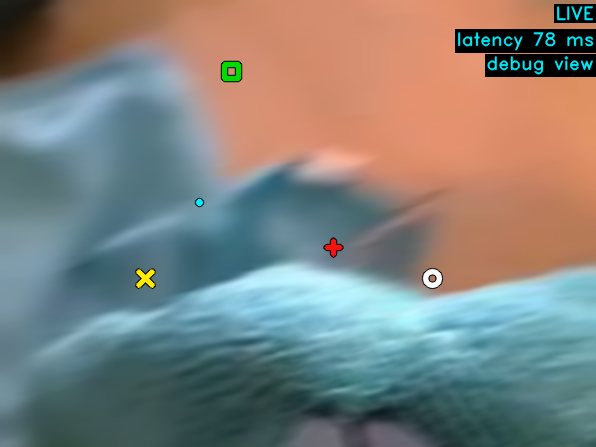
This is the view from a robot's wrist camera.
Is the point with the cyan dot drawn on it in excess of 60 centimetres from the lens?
Nope
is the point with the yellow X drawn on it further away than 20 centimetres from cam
Yep
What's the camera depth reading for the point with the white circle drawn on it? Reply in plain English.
It's about 33.4 centimetres away.
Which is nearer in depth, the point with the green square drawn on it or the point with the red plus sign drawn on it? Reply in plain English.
The point with the red plus sign drawn on it is the nearer one.
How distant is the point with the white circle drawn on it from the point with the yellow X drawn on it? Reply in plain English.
My estimate is 11.2 centimetres.
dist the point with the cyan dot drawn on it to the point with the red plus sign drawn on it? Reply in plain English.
Approximately 5.5 centimetres.
